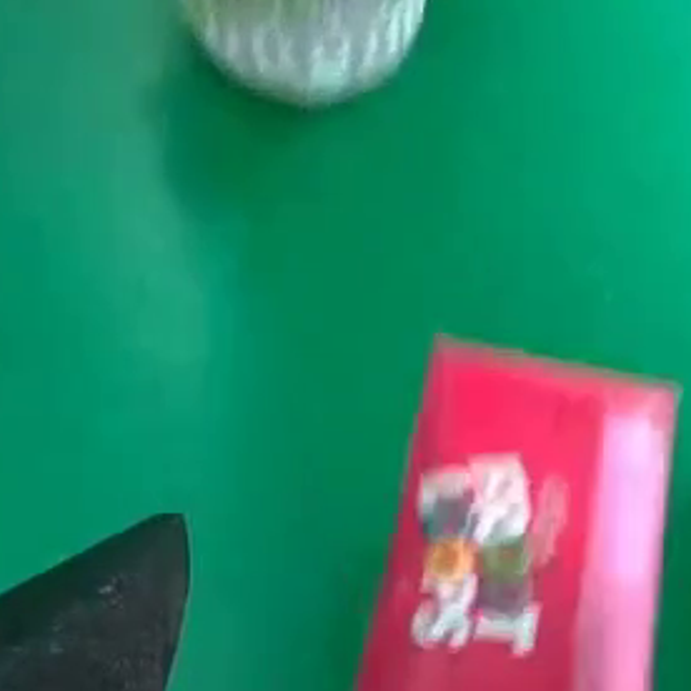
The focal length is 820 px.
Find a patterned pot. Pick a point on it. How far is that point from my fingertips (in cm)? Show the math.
Where the fingertips would meet: pixel (479, 562), depth ≈ 10.9 cm
Patterned pot: pixel (306, 33), depth ≈ 27.3 cm
Ahead = object depth - fingertip depth = 27.3 - 10.9 = 16.4 cm
Right of the fingertips ≈ -4.2 cm
Down from the fingertips ≈ -14.9 cm
Distance = √(ahead² + right² + down²) = √(16.4² + (-4.2)² + (-14.9)²) = 22.6 cm
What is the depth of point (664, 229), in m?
0.30
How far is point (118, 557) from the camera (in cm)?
8.9
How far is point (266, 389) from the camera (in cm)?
25.9
